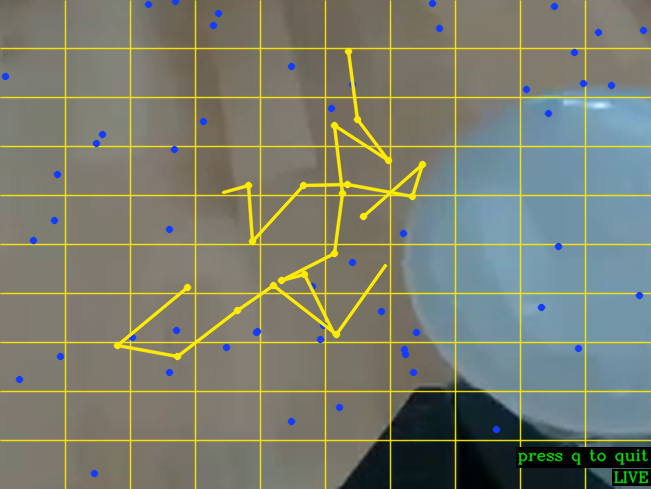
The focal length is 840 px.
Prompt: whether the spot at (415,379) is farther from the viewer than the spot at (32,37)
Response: no

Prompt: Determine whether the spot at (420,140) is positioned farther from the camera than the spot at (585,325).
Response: yes

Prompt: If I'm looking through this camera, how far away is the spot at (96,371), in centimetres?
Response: 38.0

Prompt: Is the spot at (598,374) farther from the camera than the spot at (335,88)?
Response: no

